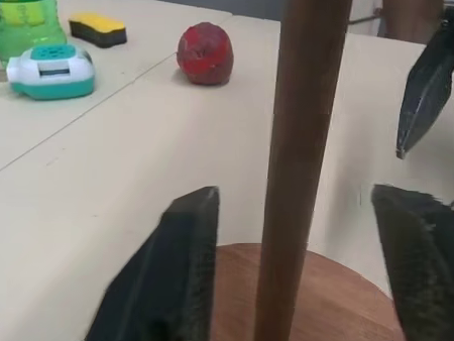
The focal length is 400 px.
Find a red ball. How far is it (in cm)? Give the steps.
Location: (205, 50)
Edge pixels: (205, 22), (205, 85)
Size in pixels = 85 - 22 = 63 px
True size: about 5.9 cm
Depth = focal length * true size / size in pixels = 400 * 5.9 / 63 = 37.5 cm
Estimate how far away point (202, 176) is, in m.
0.282
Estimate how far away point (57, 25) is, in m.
0.383
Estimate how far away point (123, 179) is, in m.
0.274
